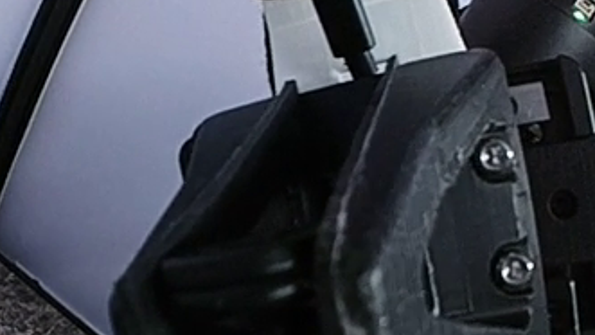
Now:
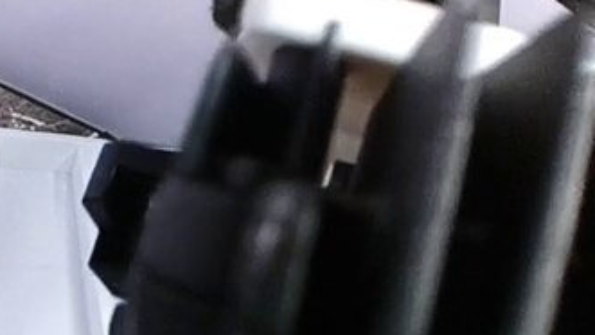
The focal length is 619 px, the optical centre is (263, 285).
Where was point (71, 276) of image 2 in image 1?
out of view
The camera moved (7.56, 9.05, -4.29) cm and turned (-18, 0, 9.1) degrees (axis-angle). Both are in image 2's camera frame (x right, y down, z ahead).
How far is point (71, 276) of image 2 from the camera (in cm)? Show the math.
Match in image 1: out of view, so can't triangulate
Depth ≈ 46.5 cm
